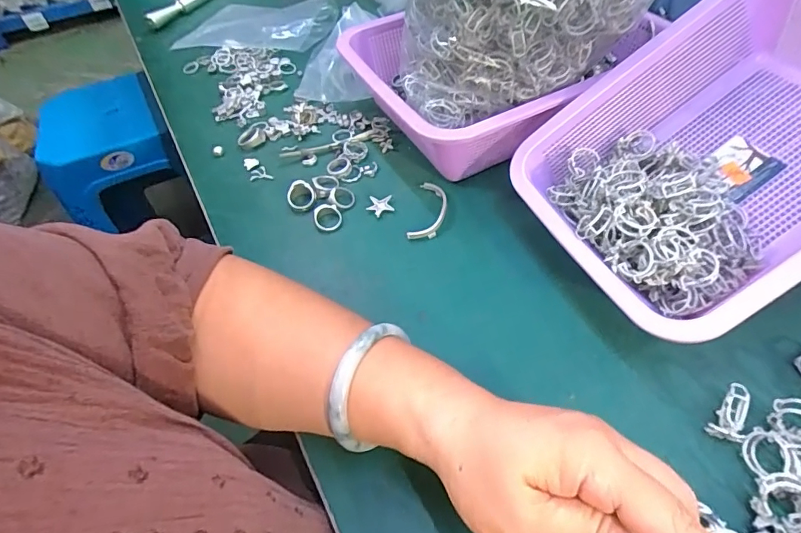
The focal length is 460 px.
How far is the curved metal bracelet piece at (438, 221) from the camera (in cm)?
40.5
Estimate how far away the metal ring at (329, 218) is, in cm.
40.5
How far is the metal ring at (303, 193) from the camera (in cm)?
41.9
